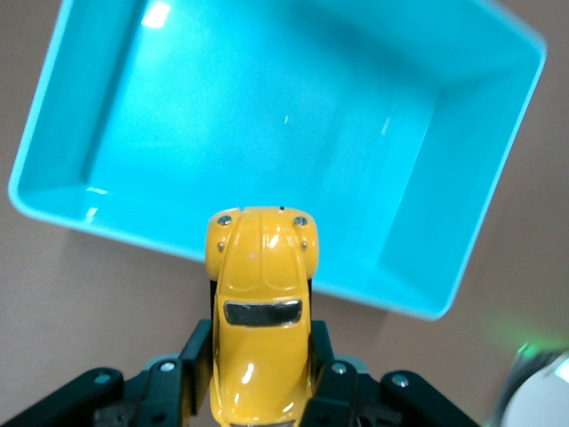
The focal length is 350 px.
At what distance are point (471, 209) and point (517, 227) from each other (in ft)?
0.667

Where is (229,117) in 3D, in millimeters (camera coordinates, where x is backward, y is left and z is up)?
(-309, 51, 87)

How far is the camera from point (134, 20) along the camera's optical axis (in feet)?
0.858

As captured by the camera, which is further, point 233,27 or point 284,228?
point 233,27

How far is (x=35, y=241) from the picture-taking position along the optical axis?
27.7cm

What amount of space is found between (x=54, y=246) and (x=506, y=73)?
42.4cm

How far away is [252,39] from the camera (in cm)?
30.4

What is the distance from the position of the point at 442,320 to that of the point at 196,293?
1.012 feet

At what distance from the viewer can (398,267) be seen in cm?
35.9

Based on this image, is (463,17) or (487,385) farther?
(487,385)

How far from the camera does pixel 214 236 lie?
13.9 cm

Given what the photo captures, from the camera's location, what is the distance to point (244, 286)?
0.129m

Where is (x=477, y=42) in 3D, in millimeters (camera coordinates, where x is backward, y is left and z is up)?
(-294, -165, 149)

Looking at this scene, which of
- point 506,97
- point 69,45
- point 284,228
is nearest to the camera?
point 284,228

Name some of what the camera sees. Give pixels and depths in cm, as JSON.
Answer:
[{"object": "turquoise bin", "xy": [134, 235], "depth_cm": 21.0}, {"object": "yellow beetle car", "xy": [262, 311], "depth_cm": 12.9}]

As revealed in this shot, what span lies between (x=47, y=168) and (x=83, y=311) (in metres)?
0.151

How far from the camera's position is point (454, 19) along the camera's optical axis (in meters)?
0.277

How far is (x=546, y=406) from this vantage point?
1.499 feet
